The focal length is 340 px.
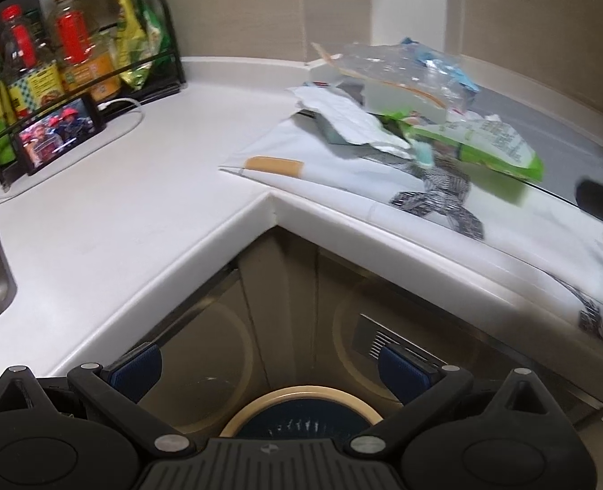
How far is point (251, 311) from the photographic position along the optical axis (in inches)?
13.69

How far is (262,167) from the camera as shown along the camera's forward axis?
0.322 meters

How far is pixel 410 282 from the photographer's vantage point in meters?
0.255

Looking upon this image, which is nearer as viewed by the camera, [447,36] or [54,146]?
[54,146]

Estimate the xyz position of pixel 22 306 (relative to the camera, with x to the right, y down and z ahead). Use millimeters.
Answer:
(-238, 47, 218)

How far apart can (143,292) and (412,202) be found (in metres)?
0.217

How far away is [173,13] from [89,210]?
484 mm

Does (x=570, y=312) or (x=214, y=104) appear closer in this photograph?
(x=570, y=312)

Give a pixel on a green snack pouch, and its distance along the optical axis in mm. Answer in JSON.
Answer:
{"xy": [491, 148], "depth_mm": 272}

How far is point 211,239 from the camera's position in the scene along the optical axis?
263mm

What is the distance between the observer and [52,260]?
0.260 m

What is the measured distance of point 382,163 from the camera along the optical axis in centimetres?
30.4

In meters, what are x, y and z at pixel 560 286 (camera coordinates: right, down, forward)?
(0.198, 0.025, 0.205)

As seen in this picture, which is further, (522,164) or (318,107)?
(318,107)

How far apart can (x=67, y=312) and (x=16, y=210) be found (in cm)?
27.2

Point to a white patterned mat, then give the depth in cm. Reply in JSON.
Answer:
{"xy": [369, 190], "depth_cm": 28.4}

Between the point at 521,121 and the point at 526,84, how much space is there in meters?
0.263

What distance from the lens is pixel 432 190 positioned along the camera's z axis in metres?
0.275

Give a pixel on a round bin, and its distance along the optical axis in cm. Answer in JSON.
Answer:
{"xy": [301, 410], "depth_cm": 48.4}

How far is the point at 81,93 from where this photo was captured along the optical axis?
0.457m

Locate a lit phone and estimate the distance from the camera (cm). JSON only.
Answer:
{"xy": [59, 130], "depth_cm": 44.1}
